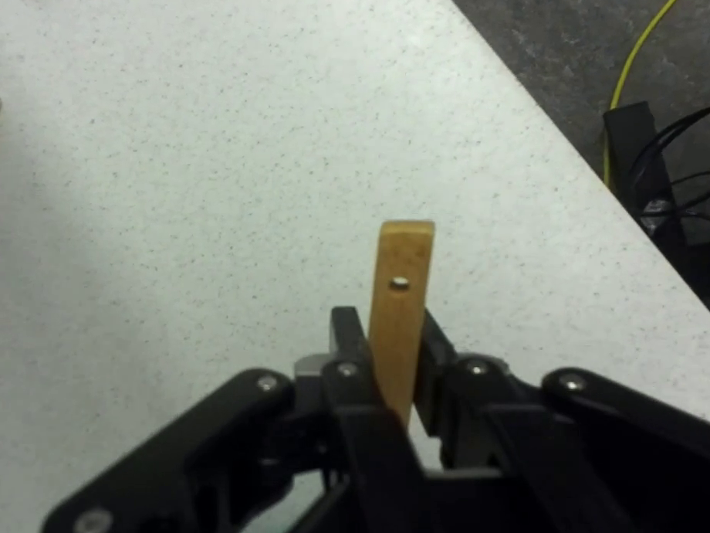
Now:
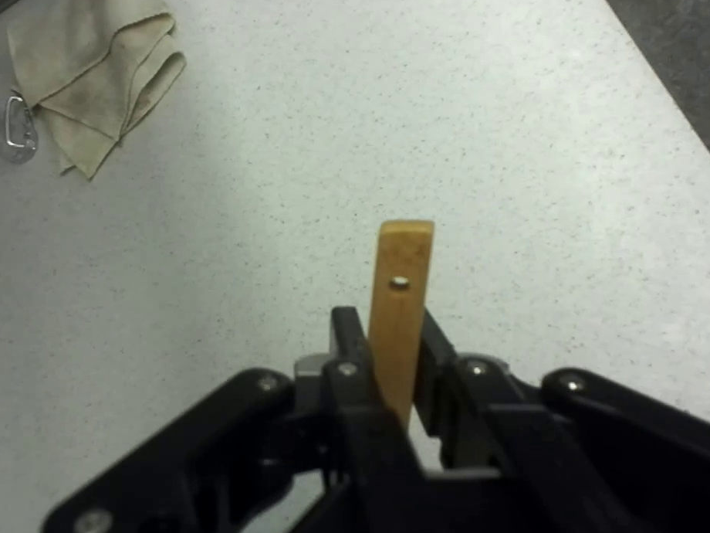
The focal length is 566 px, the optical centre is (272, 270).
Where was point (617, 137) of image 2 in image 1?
[470, 123]
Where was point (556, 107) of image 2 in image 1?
[407, 100]
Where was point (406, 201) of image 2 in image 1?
[279, 224]
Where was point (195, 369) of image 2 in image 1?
[101, 446]
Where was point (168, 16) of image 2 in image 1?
out of view
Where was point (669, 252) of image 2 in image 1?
[538, 234]
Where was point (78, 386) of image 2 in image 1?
out of view
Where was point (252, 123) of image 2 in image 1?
[95, 163]
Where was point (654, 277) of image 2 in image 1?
[530, 261]
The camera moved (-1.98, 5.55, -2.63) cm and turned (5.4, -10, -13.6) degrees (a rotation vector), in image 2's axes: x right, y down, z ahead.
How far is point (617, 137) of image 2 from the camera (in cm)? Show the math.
Match in image 1: (470, 123)
Lens distortion: small
With the camera's turn undone = (470, 123) rotated by (-5.4, 10, 13.6) degrees = (610, 234)
Shift in y = 234 - 137 = 97 px
Pixels from centre = 234 - 270 = -36 px
Depth = (focal length * move down - pixels from centre * move ahead) / shift = (566 * 5.55 - (-36) * (-2.63)) / 97 = (3141.3 - 94.68) / 97 = 3046.62 / 97 = 31.4 cm
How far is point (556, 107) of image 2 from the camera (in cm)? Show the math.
Match in image 1: (407, 100)
Lens distortion: small
With the camera's turn undone = (407, 100) rotated by (-5.4, 10, 13.6) degrees = (545, 197)
Shift in y = 197 - 107 = 90 px
Pixels from centre = 197 - 270 = -73 px
Depth = (focal length * move down - pixels from centre * move ahead) / shift = (566 * 5.55 - (-73) * (-2.63)) / 90 = (3141.3 - 191.99) / 90 = 2949.31 / 90 = 32.8 cm
